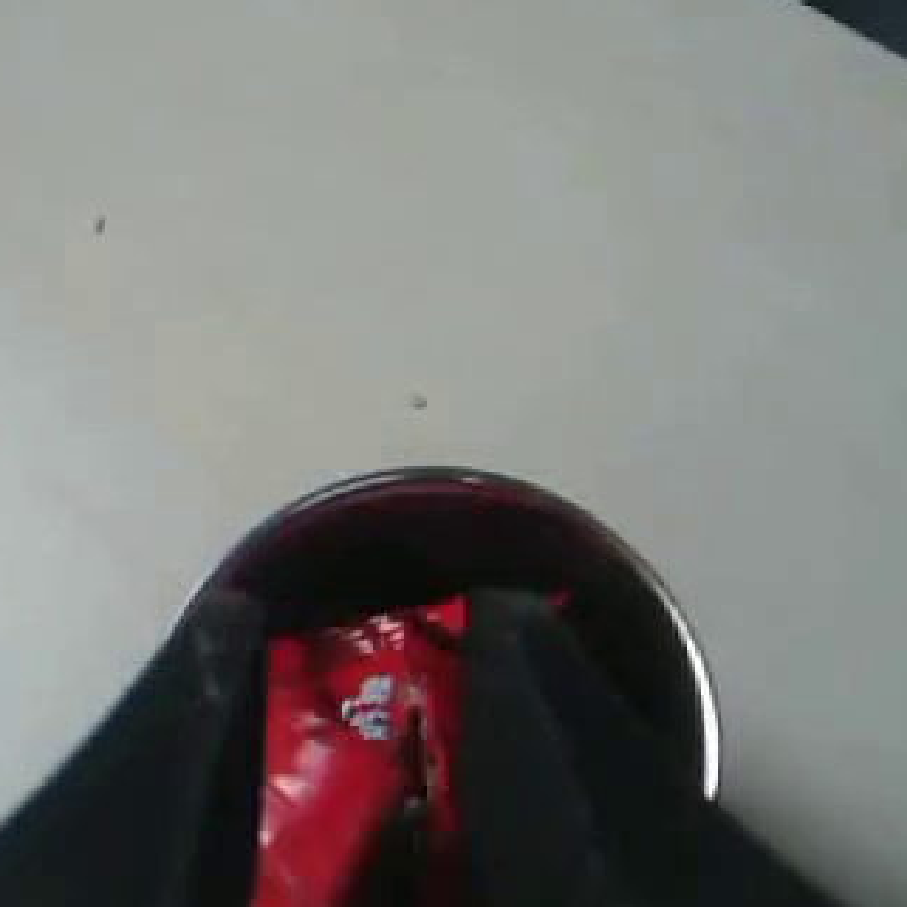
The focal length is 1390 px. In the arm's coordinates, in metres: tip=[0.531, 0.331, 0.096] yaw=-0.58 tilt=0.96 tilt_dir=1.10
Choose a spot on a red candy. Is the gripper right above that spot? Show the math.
Red candy: at (329, 806)
Going straight down, the gripper lands at: (410, 796)
Offset right in the picture ~ -0.009 m
Offset up in the picture ~ -0.001 m
Picture right, in the arm's axes = (cos(yaw), sin(yaw)) = (cos(-0.58), sin(-0.58)) = (0.836, -0.548)
Picture up, in the arm's axes = (-sin(yaw), cos(yaw)) = (0.548, 0.836)
Move = offset right * picture right + offset up * picture up = -0.009 * (0.836, -0.548) + (-0.001) * (0.548, 0.836) = (-0.008, 0.004) m
Target = tip + move = (0.531, 0.331) + (-0.008, 0.004) = (0.523, 0.335) m
Length of the move = sqrt((-0.008)**2 + 0.004**2) = 0.009 m
Lined up (within 0.02 m)? 0.009 < 0.02, so yes
